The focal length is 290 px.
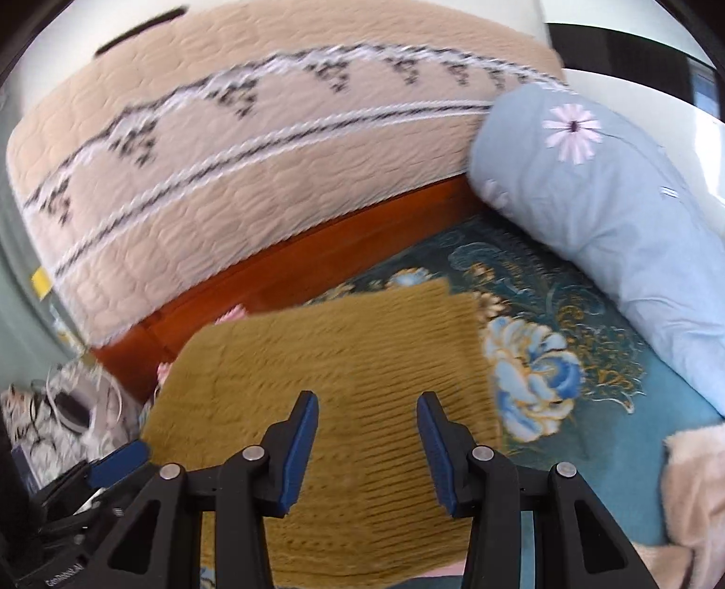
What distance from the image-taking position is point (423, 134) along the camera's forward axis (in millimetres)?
516

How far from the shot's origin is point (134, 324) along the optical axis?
371 millimetres

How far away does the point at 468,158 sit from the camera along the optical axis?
60.9cm

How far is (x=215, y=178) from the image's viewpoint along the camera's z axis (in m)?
0.36

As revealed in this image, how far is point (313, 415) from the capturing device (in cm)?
11.0

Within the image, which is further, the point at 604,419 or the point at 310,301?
the point at 310,301

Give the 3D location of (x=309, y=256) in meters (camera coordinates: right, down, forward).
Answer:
(-0.097, -0.071, 0.525)

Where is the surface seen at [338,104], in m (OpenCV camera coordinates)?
(-0.041, -0.319, 0.408)

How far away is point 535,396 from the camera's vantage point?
317mm

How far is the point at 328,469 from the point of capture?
0.445 ft

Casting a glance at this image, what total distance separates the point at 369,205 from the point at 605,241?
451 millimetres

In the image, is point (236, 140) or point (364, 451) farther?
point (236, 140)

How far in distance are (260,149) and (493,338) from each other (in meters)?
0.45

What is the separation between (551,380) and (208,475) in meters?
0.41

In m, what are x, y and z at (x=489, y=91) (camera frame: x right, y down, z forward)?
(0.317, -0.527, 0.553)

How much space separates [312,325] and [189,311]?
0.34 m

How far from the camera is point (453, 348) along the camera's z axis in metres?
0.16

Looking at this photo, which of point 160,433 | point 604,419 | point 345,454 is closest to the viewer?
point 345,454

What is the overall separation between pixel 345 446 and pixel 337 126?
0.46 meters

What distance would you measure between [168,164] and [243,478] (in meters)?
0.42

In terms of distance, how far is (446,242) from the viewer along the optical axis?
24.68 inches

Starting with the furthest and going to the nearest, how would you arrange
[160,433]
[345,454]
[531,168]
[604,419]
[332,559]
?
[531,168], [604,419], [160,433], [345,454], [332,559]
